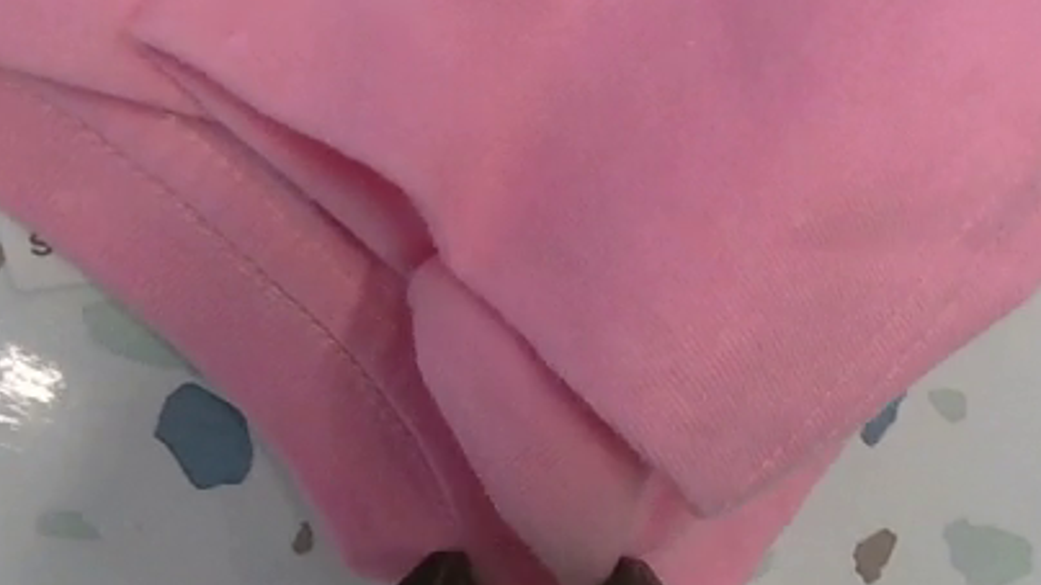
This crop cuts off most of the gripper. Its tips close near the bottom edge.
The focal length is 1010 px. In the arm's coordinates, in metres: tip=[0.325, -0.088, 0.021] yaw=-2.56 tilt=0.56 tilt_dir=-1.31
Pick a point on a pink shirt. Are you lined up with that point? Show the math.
Pink shirt: pixel (784, 96)
Where the gripper would land: (538, 575)
Offset right in the image ~ 0.029 m
Offset up in the image ~ 0.067 m
Image right, in the arm's axes = (cos(yaw), sin(yaw)) = (cos(-2.56), sin(-2.56)) = (-0.836, -0.549)
Image up, in the arm's axes = (-sin(yaw), cos(yaw)) = (0.549, -0.836)
Move = offset right * image right + offset up * image up = 0.029 * (-0.836, -0.549) + 0.067 * (0.549, -0.836) = (0.013, -0.072) m
Goal = tip + move = (0.325, -0.088) + (0.013, -0.072) = (0.338, -0.160) m
Distance to move = sqrt(0.013**2 + (-0.072)**2) = 0.073 m
Lined up (within 0.02 m)? 0.073 >= 0.02, so no
